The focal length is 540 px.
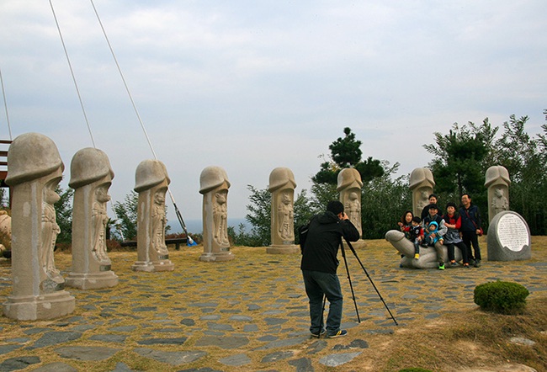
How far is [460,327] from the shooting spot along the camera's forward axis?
6.62 m

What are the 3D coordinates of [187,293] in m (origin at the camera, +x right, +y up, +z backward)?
(-1.75, -2.17, -10.83)

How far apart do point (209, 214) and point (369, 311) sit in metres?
8.88

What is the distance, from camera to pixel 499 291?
7.18 metres

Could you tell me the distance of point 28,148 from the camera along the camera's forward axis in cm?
809

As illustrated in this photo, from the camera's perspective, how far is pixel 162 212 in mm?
14156

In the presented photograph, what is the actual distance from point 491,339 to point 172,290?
6607mm

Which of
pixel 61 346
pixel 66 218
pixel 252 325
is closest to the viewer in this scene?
pixel 61 346

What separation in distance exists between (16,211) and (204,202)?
8.85 m

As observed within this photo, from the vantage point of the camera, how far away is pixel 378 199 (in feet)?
82.7

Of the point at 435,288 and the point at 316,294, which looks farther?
the point at 435,288

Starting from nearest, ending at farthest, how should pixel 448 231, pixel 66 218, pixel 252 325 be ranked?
pixel 252 325
pixel 448 231
pixel 66 218

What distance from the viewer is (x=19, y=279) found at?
316 inches

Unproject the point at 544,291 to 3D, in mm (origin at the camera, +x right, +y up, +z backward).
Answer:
(4690, -1825, -9250)

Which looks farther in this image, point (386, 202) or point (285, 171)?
point (386, 202)

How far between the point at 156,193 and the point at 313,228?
7926mm

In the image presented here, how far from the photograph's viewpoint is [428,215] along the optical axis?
13.3 meters

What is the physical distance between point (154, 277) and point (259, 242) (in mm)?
13484

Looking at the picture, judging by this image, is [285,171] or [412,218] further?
[285,171]

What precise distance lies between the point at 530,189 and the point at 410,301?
1614 cm

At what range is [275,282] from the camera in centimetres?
1205

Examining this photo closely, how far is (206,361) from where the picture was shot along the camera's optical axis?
6.25 meters

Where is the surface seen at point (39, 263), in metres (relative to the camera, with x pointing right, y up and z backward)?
(-3.56, -1.19, -8.16)
